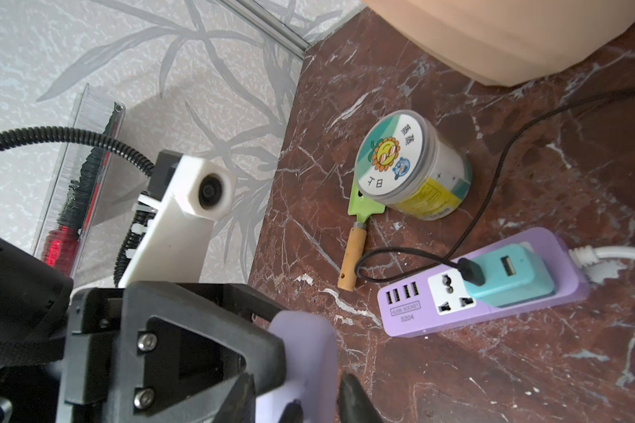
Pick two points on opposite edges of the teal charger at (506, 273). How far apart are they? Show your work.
Physical size ≈ 4.0 cm
Opposite edges: (499, 248), (515, 303)
Apparent size = √((515 − 499)² + (303 − 248)²) = 57 px
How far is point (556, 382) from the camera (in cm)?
19.7
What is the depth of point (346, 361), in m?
0.36
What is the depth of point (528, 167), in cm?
23.8
